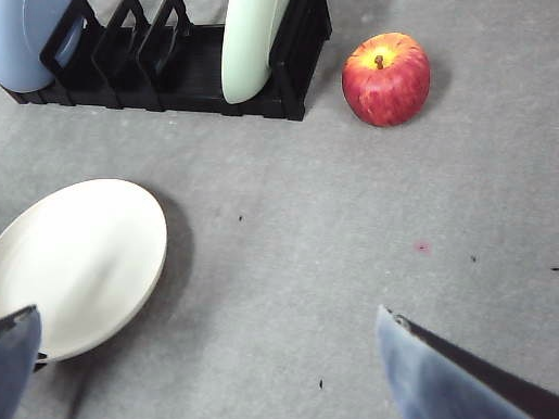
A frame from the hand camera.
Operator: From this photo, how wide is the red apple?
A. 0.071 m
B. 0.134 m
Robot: A
